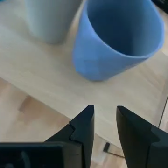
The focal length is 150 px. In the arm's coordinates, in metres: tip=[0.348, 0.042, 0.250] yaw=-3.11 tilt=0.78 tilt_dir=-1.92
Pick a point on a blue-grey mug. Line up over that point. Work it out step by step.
Blue-grey mug: at (116, 39)
Going straight down, the gripper lands at: (73, 125)
Offset right in the image ~ 0.044 m
Offset up in the image ~ 0.113 m
Image right, in the arm's axes = (cos(yaw), sin(yaw)) = (cos(-3.11), sin(-3.11)) = (-1.000, -0.032)
Image up, in the arm's axes = (-sin(yaw), cos(yaw)) = (0.032, -1.000)
Move = offset right * image right + offset up * image up = 0.044 * (-1.000, -0.032) + 0.113 * (0.032, -1.000) = (-0.040, -0.114) m
Goal = tip + move = (0.348, 0.042) + (-0.040, -0.114) = (0.308, -0.072) m
Length of the move = sqrt((-0.040)**2 + (-0.114)**2) = 0.121 m
Lined up before the move (within 0.02 m)? 0.121 >= 0.02, so no
